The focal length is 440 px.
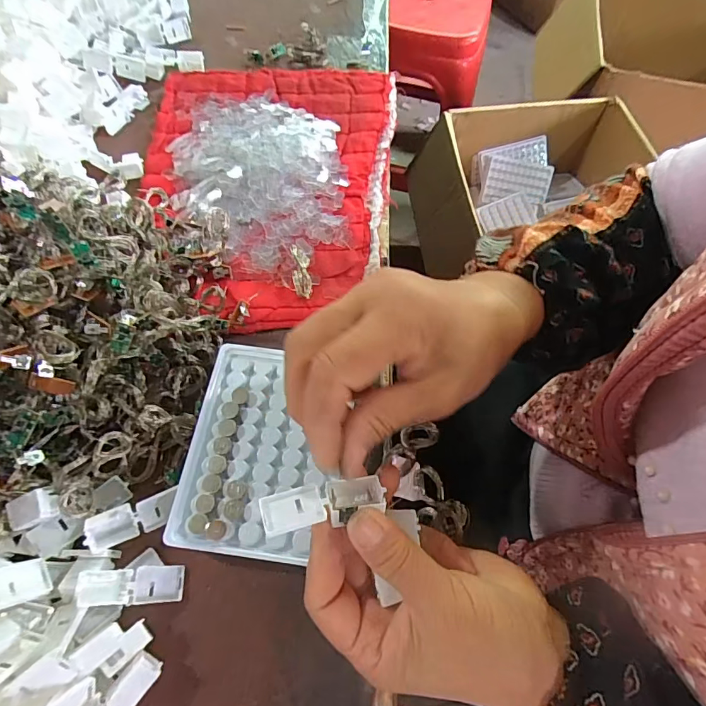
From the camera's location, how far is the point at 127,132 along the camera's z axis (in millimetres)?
434

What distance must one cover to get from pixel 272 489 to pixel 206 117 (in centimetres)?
36.6

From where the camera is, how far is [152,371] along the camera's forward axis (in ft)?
1.05

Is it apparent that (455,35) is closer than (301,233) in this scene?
No

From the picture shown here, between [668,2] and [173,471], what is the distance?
1405 mm

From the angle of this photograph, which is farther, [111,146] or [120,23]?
[120,23]

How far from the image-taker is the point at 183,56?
1.552 ft

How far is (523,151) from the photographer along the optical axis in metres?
0.86

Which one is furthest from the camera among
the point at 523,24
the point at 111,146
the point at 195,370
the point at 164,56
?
the point at 523,24

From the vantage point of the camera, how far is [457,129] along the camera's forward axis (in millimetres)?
806

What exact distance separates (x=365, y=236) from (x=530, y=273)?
6.92 inches

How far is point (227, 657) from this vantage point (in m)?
0.26

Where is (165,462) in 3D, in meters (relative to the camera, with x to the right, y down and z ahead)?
(-0.122, 0.071, 0.291)

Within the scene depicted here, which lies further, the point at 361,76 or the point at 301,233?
the point at 361,76

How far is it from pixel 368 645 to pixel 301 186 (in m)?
0.35

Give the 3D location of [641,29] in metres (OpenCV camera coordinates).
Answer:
(0.678, -0.759, 1.043)

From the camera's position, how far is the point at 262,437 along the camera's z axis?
11.22 inches

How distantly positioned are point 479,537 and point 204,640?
23.0 cm

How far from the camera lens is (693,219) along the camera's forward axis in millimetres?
263

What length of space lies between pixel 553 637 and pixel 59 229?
1.162 feet

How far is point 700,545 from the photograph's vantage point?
0.542 ft

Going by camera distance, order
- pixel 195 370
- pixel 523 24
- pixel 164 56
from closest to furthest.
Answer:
1. pixel 195 370
2. pixel 164 56
3. pixel 523 24

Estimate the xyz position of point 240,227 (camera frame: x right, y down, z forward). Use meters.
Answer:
(-0.094, -0.105, 0.376)
